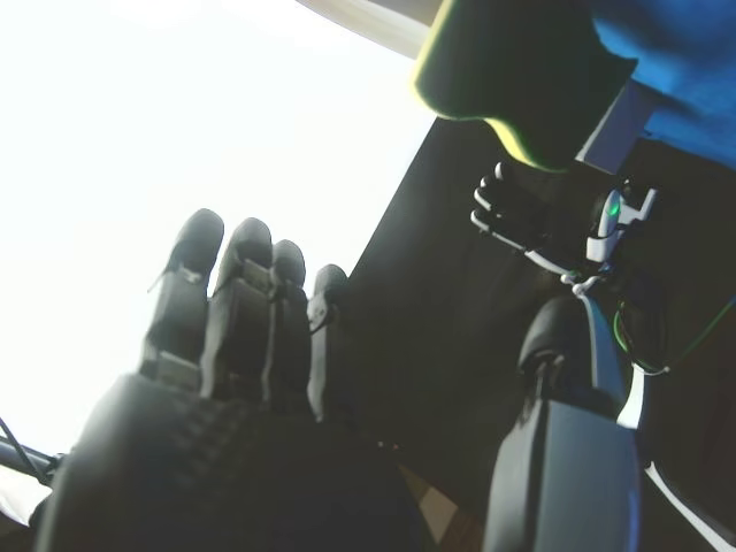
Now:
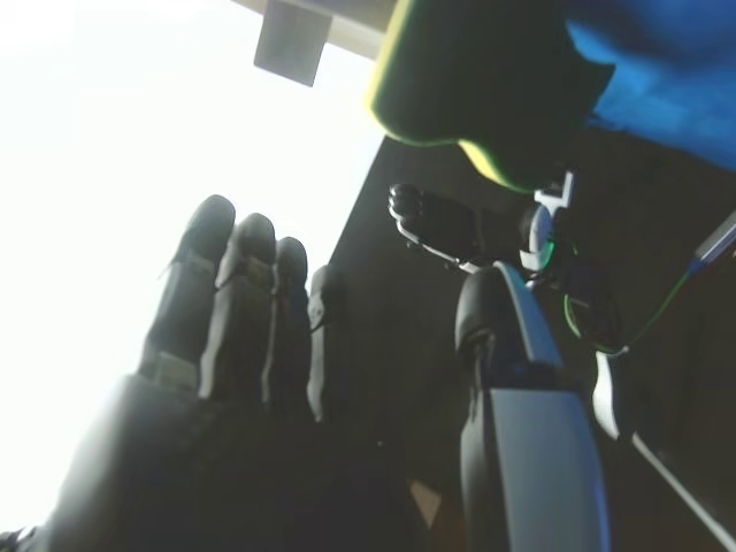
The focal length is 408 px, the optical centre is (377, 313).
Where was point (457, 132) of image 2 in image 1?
[482, 111]
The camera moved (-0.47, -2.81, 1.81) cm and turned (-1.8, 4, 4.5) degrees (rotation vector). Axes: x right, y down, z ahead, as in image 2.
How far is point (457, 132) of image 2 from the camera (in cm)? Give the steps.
Same point in image 1: (482, 111)
Lens distortion: too large to triangulate
Estimated depth ≈ 16.6 cm
